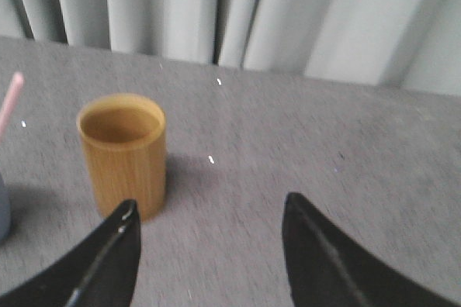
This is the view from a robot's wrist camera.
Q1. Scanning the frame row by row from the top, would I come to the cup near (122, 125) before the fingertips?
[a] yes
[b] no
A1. a

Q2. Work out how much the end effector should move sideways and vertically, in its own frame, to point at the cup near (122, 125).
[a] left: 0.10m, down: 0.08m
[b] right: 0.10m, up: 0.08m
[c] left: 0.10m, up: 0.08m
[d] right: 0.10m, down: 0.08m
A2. a

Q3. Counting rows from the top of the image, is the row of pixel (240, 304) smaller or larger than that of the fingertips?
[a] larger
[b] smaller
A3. a

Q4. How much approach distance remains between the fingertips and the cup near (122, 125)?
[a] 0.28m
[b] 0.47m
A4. a

